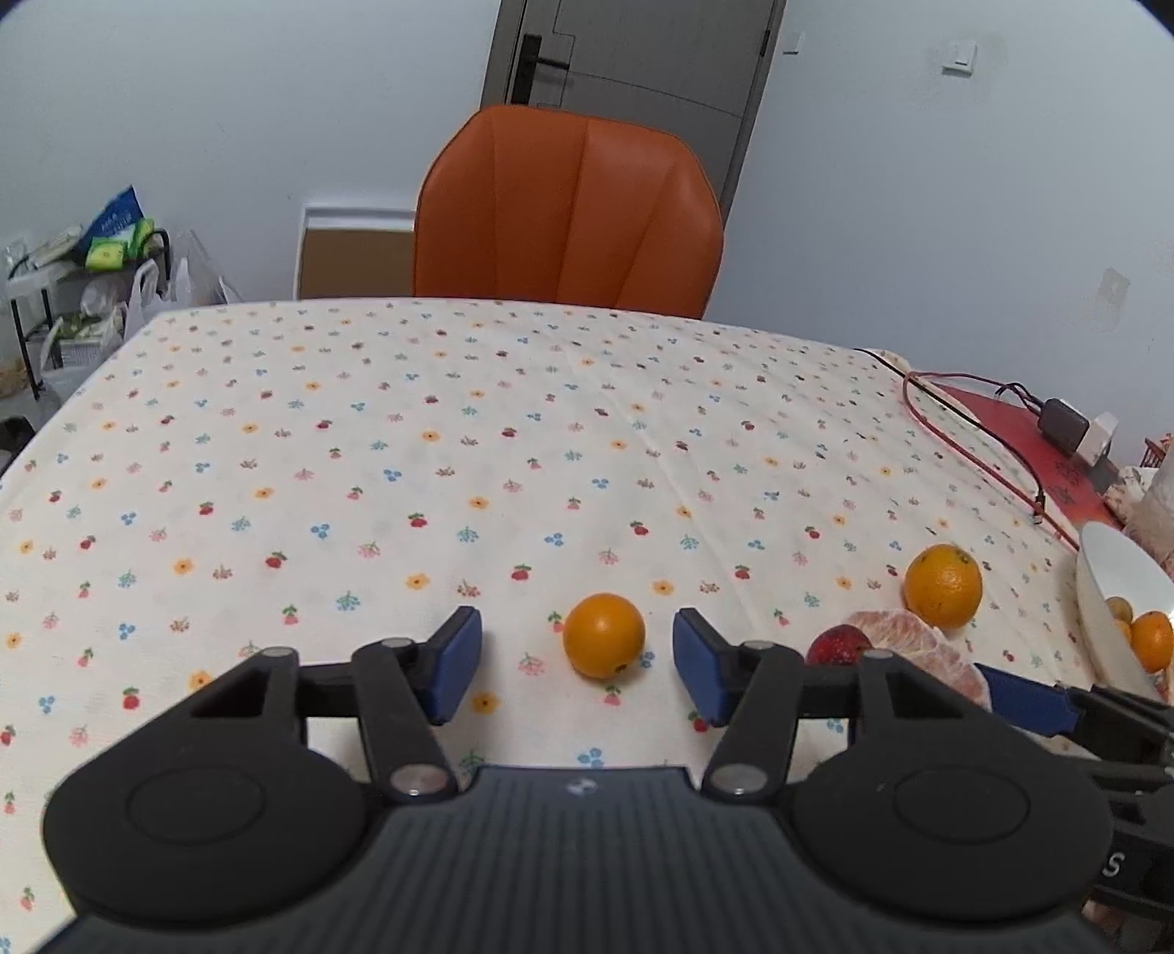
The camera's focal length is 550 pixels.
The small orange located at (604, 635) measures 27 millimetres across.
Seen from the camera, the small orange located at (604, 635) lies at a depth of 157 millimetres.
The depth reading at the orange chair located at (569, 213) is 828 millimetres.
